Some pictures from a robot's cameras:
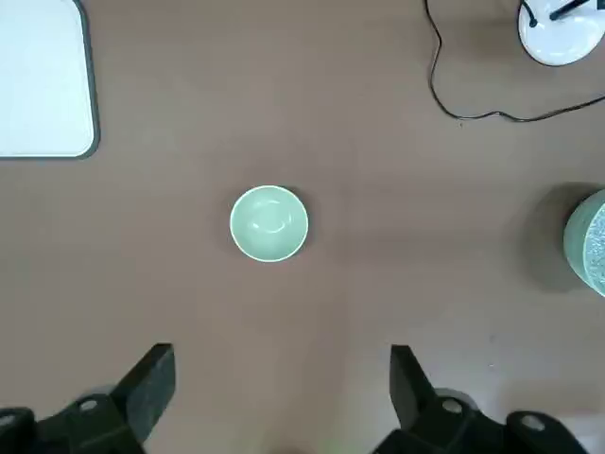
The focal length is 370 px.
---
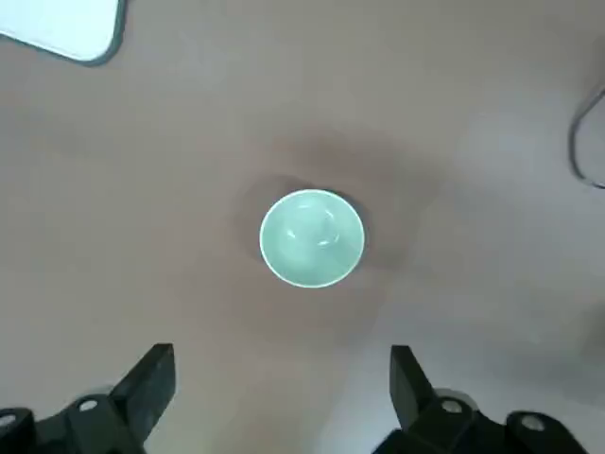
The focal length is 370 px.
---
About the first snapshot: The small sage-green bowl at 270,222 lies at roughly 60.0 cm from the camera.
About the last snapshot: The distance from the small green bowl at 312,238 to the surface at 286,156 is 10.6 cm.
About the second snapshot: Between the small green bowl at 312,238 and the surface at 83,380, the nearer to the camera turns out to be the small green bowl at 312,238.
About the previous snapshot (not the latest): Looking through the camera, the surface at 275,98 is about 58.1 cm away.
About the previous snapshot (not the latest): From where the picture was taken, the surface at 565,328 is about 68.2 cm away.
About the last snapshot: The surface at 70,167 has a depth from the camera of 44.8 cm.
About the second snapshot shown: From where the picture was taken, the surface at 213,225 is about 47.3 cm away.
